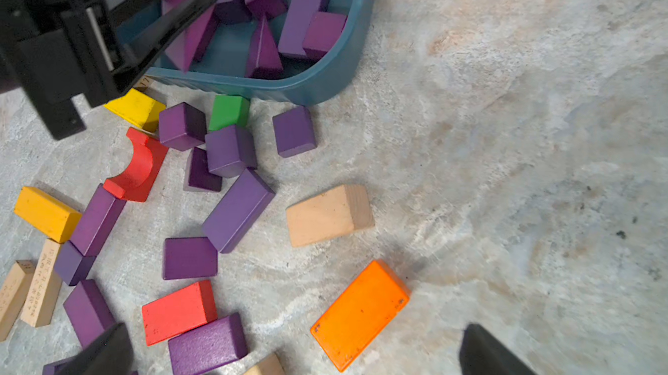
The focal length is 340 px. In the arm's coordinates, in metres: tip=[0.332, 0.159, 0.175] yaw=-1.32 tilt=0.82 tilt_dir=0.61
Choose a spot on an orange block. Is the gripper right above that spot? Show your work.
Orange block: at (358, 315)
Going straight down, the gripper lands at: (379, 297)
Error right in the picture: about -0.013 m
Error up in the picture: about -0.011 m
Picture right, in the arm's axes = (cos(yaw), sin(yaw)) = (cos(-1.32), sin(-1.32)) = (0.248, -0.969)
Picture up, in the arm's axes = (-sin(yaw), cos(yaw)) = (0.969, 0.248)
Move = error right * picture right + error up * picture up = -0.013 * (0.248, -0.969) + (-0.011) * (0.969, 0.248) = (-0.014, 0.010) m
New position = tip + move = (0.332, 0.159) + (-0.014, 0.010) = (0.318, 0.169) m
Distance to move = sqrt((-0.014)^2 + 0.010^2) = 0.017 m
Lined up (within 0.02 m)? 0.017 < 0.02, so yes
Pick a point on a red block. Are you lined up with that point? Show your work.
Red block: at (178, 313)
Going straight down, the gripper lands at: (379, 297)
Error right in the picture: about -0.164 m
Error up in the picture: about -0.020 m
Picture right, in the arm's axes = (cos(yaw), sin(yaw)) = (cos(-1.32), sin(-1.32)) = (0.248, -0.969)
Picture up, in the arm's axes = (-sin(yaw), cos(yaw)) = (0.969, 0.248)
Move = error right * picture right + error up * picture up = -0.164 * (0.248, -0.969) + (-0.020) * (0.969, 0.248) = (-0.060, 0.154) m
New position = tip + move = (0.332, 0.159) + (-0.060, 0.154) = (0.272, 0.313) m
Distance to move = sqrt((-0.060)^2 + 0.154^2) = 0.165 m
Lined up (within 0.02 m)? 0.165 >= 0.02, so no
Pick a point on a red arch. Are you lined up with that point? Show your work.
Red arch: at (137, 165)
Going straight down, the gripper lands at: (379, 297)
Error right in the picture: about -0.226 m
Error up in the picture: about 0.101 m
Picture right, in the arm's axes = (cos(yaw), sin(yaw)) = (cos(-1.32), sin(-1.32)) = (0.248, -0.969)
Picture up, in the arm's axes = (-sin(yaw), cos(yaw)) = (0.969, 0.248)
Move = error right * picture right + error up * picture up = -0.226 * (0.248, -0.969) + 0.101 * (0.969, 0.248) = (0.042, 0.244) m
New position = tip + move = (0.332, 0.159) + (0.042, 0.244) = (0.374, 0.403) m
Distance to move = sqrt(0.042^2 + 0.244^2) = 0.248 m
Lined up (within 0.02 m)? 0.248 >= 0.02, so no
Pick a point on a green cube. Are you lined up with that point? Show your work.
Green cube: at (230, 111)
Going straight down, the gripper lands at: (379, 297)
Error right in the picture: about -0.122 m
Error up in the picture: about 0.137 m
Picture right, in the arm's axes = (cos(yaw), sin(yaw)) = (cos(-1.32), sin(-1.32)) = (0.248, -0.969)
Picture up, in the arm's axes = (-sin(yaw), cos(yaw)) = (0.969, 0.248)
Move = error right * picture right + error up * picture up = -0.122 * (0.248, -0.969) + 0.137 * (0.969, 0.248) = (0.102, 0.152) m
New position = tip + move = (0.332, 0.159) + (0.102, 0.152) = (0.434, 0.311) m
Distance to move = sqrt(0.102^2 + 0.152^2) = 0.183 m
Lined up (within 0.02 m)? 0.183 >= 0.02, so no
